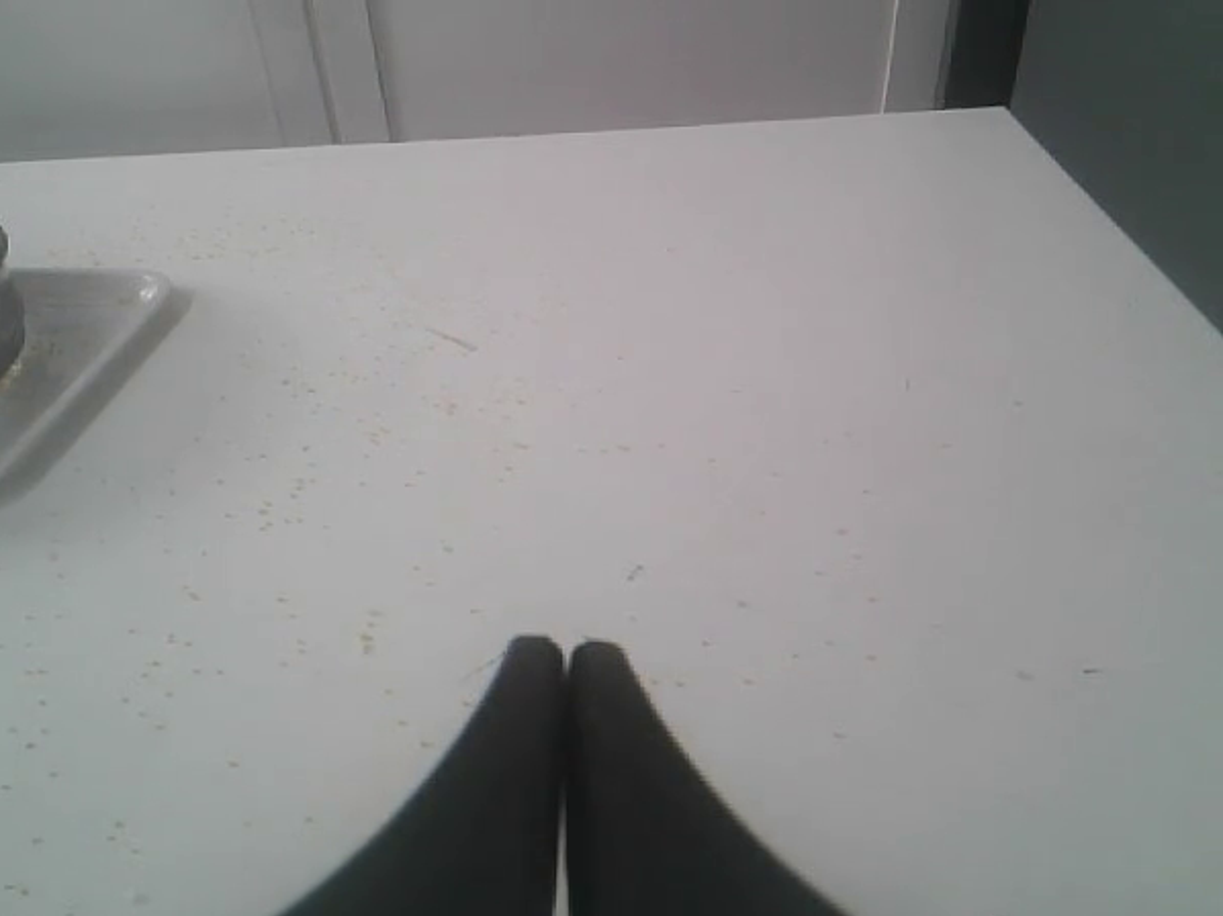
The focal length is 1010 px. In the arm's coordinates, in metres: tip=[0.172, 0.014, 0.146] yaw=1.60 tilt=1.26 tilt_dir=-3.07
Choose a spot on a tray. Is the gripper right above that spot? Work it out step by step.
Tray: pixel (56, 381)
Where the gripper would land: below the image
Gap right in the image ≈ -0.252 m
Gap up in the image ≈ 0.313 m
Image right, in the arm's axes = (cos(yaw), sin(yaw)) = (cos(1.60), sin(1.60)) = (-0.029, 1.000)
Image up, in the arm's axes = (-sin(yaw), cos(yaw)) = (-1.000, -0.029)
Move = gap right * image right + gap up * image up = -0.252 * (-0.029, 1.000) + 0.313 * (-1.000, -0.029) = (-0.306, -0.261) m
Goal = tip + move = (0.172, 0.014) + (-0.306, -0.261) = (-0.134, -0.247) m
Distance to move = sqrt((-0.306)^2 + (-0.261)^2) = 0.402 m
Lined up (within 0.02 m)? 0.402 >= 0.02, so no
